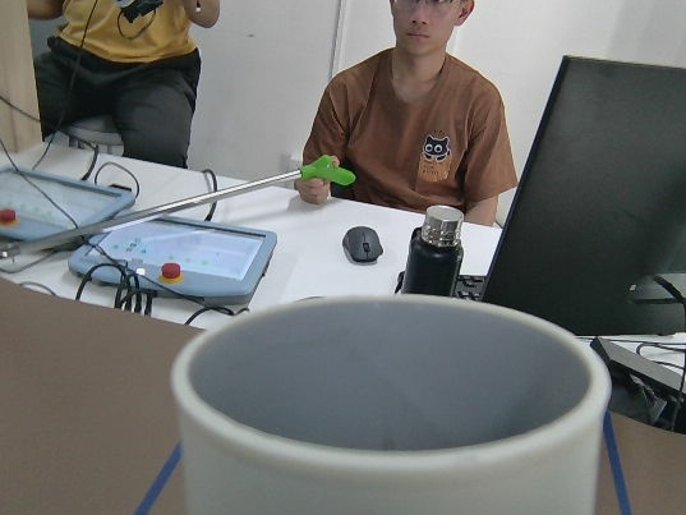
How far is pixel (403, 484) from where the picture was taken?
0.100 metres

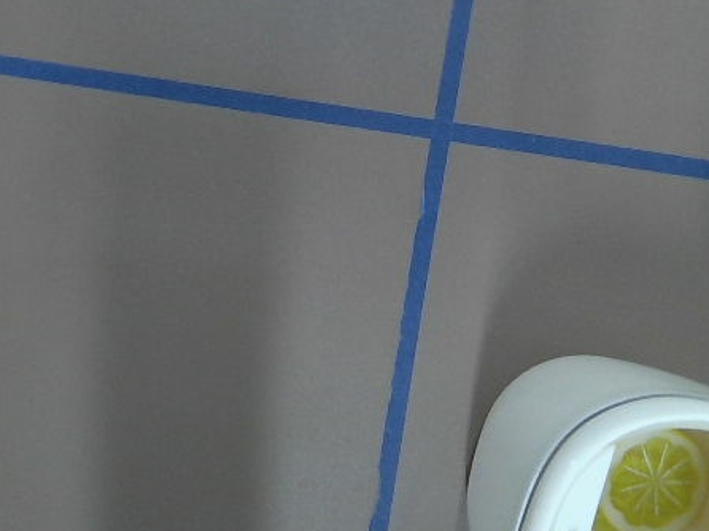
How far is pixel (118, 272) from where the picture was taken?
0.383 metres

